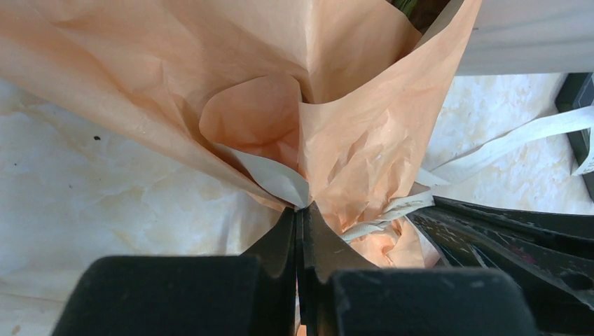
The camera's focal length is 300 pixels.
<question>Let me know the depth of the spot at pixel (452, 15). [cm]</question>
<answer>Around 13.1 centimeters</answer>
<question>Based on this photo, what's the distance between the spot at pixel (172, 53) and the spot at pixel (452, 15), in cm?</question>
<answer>Around 12.7 centimeters</answer>
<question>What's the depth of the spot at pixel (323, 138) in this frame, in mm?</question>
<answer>Around 135 millimeters</answer>
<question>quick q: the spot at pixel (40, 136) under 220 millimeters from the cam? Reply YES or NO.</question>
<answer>YES</answer>
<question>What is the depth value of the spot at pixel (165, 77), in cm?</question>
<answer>Around 14.3 centimeters</answer>
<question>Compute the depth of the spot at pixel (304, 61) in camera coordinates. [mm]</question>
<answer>Around 143 millimeters</answer>
